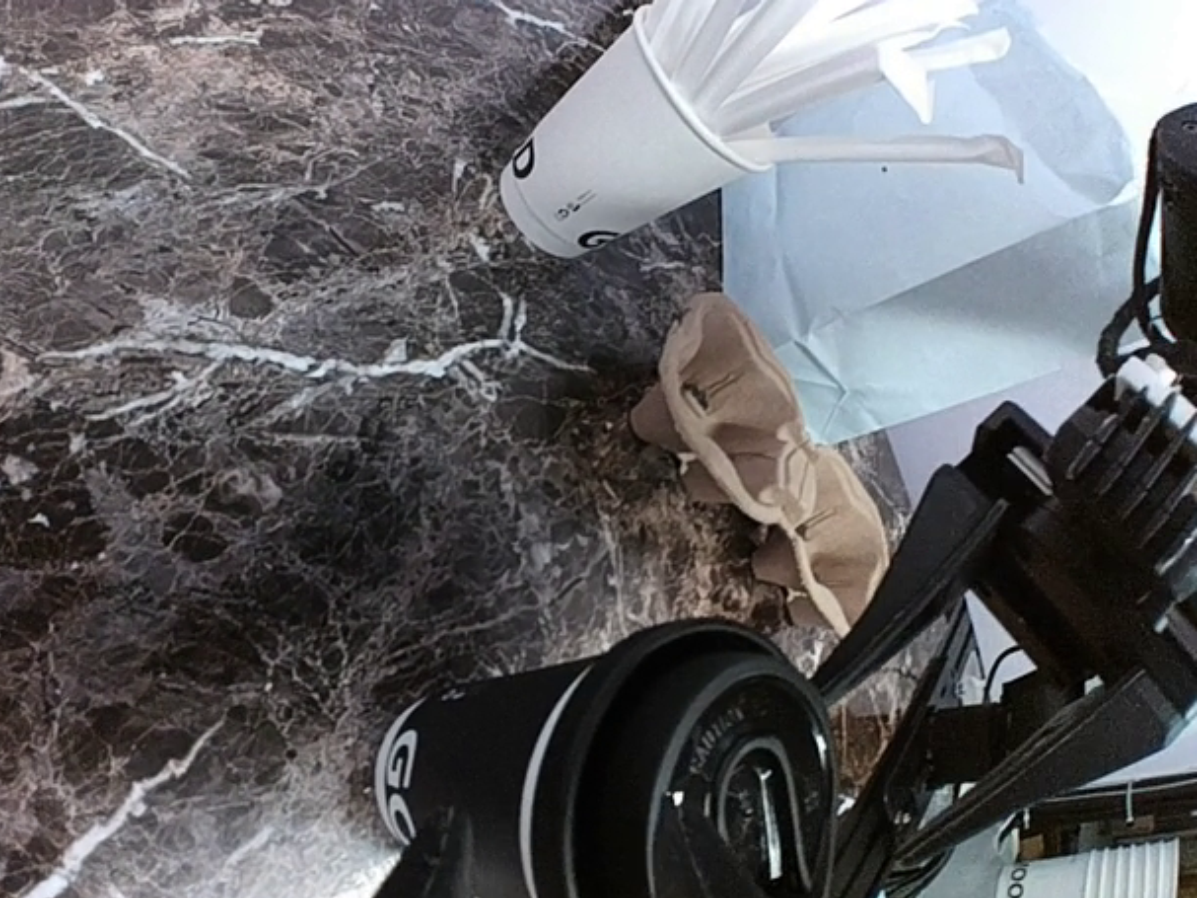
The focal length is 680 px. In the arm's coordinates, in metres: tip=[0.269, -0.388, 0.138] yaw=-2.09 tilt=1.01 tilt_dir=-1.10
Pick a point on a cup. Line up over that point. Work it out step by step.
Cup: pixel (620, 152)
Spot straight below the gripper: (292, 773)
Error right in the image ≈ 0.075 m
Error up in the image ≈ 0.231 m
Image right, in the arm's axes = (cos(yaw), sin(yaw)) = (cos(-2.09), sin(-2.09)) = (-0.496, -0.868)
Image up, in the arm's axes = (-sin(yaw), cos(yaw)) = (0.868, -0.496)
Move = error right · image right + error up · image up = 0.075 · (-0.496, -0.868) + 0.231 · (0.868, -0.496) = (0.163, -0.180) m
New position = tip + move = (0.269, -0.388) + (0.163, -0.180) = (0.432, -0.568) m
Distance to move = √(0.163² + (-0.180)²) = 0.243 m
Lined up before the move (within 0.02 m)? 0.243 ≥ 0.02, so no
